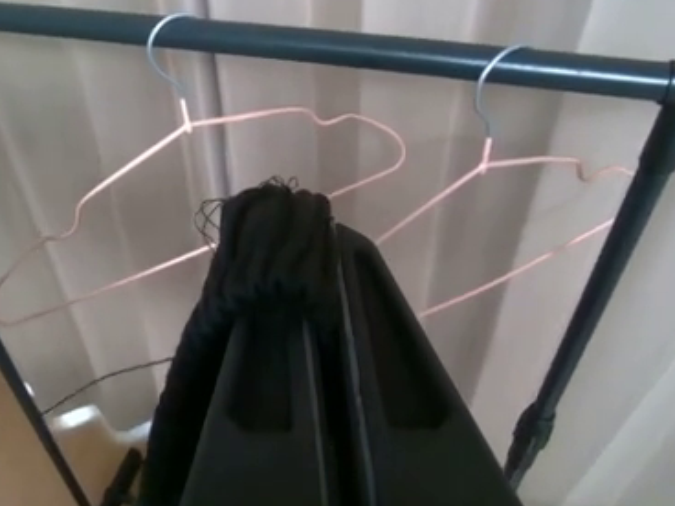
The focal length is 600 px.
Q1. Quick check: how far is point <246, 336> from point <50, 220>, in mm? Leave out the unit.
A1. 1000

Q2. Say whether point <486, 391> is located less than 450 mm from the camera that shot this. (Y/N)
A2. N

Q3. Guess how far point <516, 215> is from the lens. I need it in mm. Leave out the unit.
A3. 745

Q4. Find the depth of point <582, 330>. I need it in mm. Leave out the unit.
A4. 510

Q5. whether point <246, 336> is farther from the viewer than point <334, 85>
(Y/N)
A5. N

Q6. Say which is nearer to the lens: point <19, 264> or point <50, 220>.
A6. point <50, 220>

